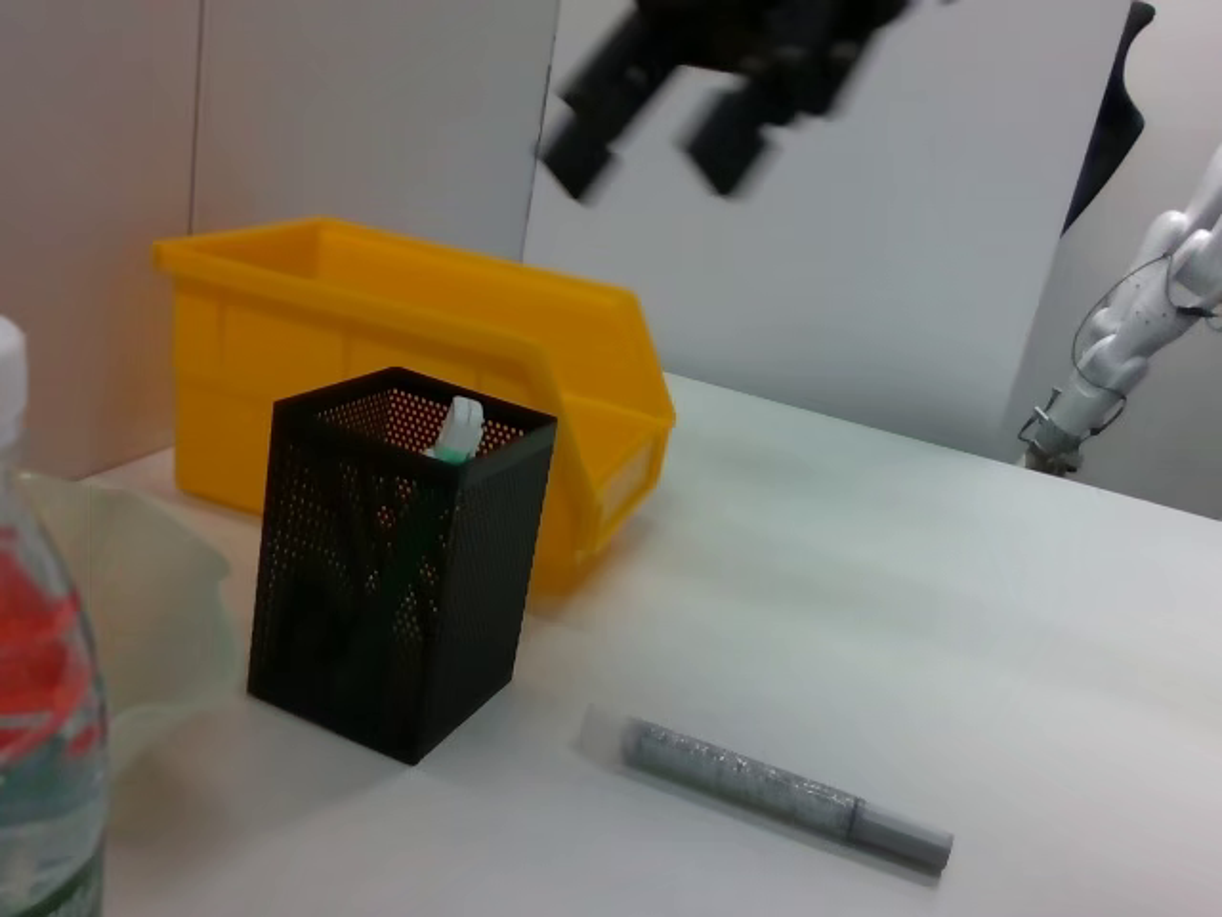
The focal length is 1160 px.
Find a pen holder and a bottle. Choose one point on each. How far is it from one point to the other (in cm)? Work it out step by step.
Pen holder: at (396, 554), depth ≈ 37.2 cm
Bottle: at (52, 707), depth ≈ 20.7 cm
Difference in the image plane ≈ 3.4 cm
Depth difference = 37.2 - 20.7 = 16.5 cm
Straight-line distance = sqrt(difference in the image plane^2 + depth difference^2) = sqrt(3.4^2 + 16.5^2) = 16.8 cm
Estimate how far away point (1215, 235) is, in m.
1.729
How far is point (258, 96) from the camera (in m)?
0.603
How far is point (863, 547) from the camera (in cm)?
64.3
